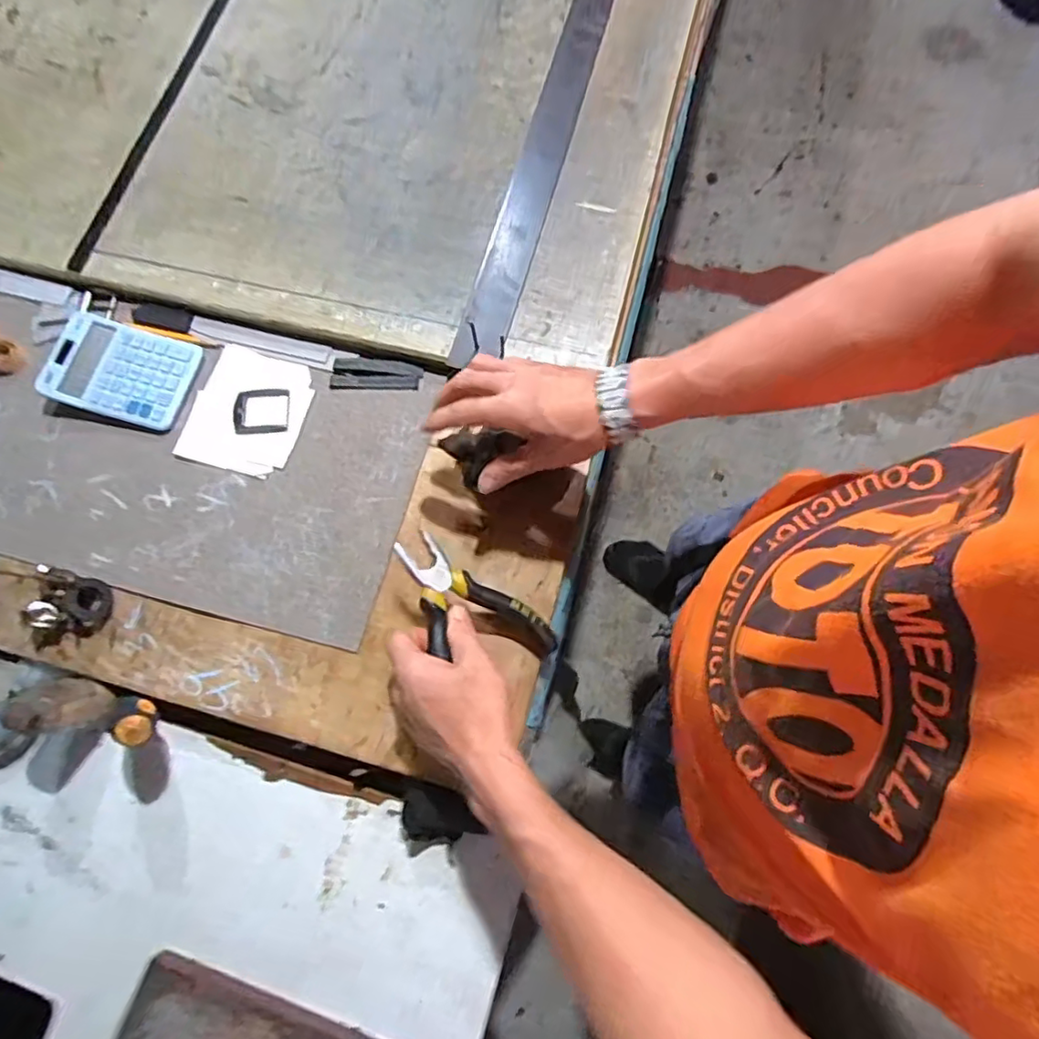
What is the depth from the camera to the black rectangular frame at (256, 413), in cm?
59.5
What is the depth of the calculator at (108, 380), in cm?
60.3
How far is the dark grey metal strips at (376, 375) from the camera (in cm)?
60.1
